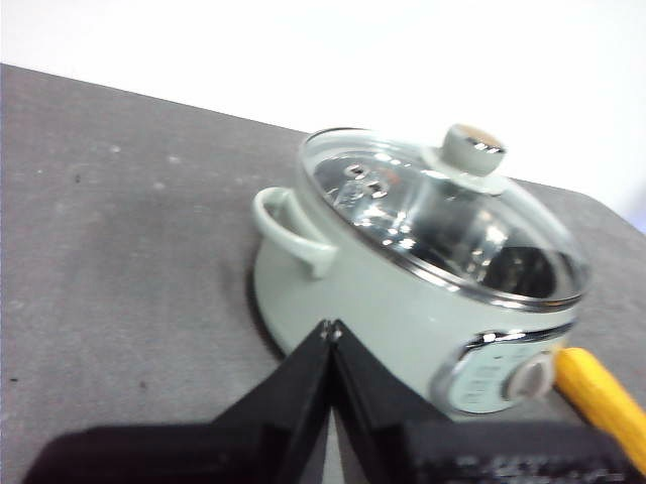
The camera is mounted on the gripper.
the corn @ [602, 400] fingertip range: 38.7 centimeters.
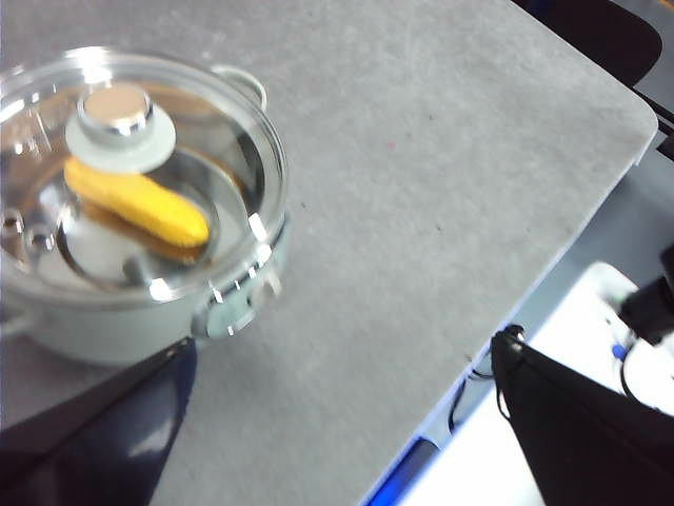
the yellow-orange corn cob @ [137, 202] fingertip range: 33.3 centimeters.
